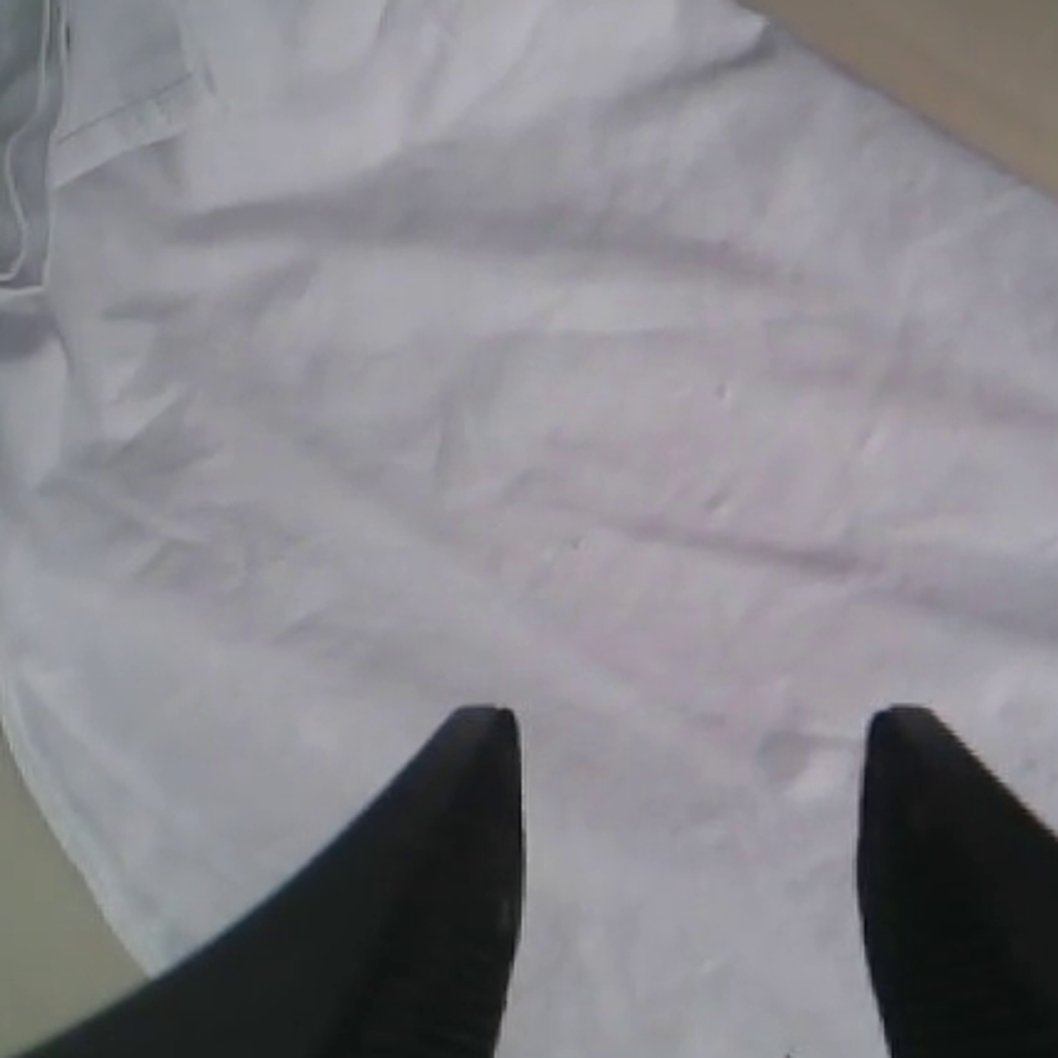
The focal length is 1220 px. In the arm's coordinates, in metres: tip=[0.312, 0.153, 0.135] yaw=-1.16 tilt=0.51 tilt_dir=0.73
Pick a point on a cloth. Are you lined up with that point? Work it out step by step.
Cloth: at (510, 336)
Going straight down, the gripper lands at: (792, 678)
Error right in the picture ≈ -0.073 m
Error up in the picture ≈ 0.083 m
Picture right, in the arm's axes = (cos(yaw), sin(yaw)) = (cos(-1.16), sin(-1.16)) = (0.399, -0.917)
Picture up, in the arm's axes = (-sin(yaw), cos(yaw)) = (0.917, 0.399)
Move = error right · picture right + error up · picture up = -0.073 · (0.399, -0.917) + 0.083 · (0.917, 0.399) = (0.047, 0.100) m
Target = tip + move = (0.312, 0.153) + (0.047, 0.100) = (0.359, 0.253) m
Length of the move = √(0.047² + 0.100²) = 0.110 m
Lined up (within 0.02 m)? 0.110 ≥ 0.02, so no
